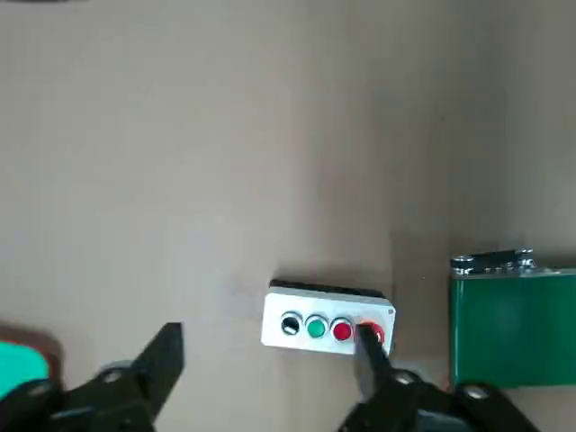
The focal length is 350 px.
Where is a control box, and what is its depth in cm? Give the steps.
Location: (329, 324)
Edge pixels: (263, 311), (394, 326)
Span in pixels = sqrt((394 - 263)^2 + (326 - 311)^2) = 132 px
Actual span: about 17.3 cm
Depth = focal length * actual span / span in pixels = 350 * 17.3 / 132 = 45.9 cm
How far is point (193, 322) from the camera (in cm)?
52.5
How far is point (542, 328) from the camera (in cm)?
45.9
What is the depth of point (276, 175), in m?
0.503
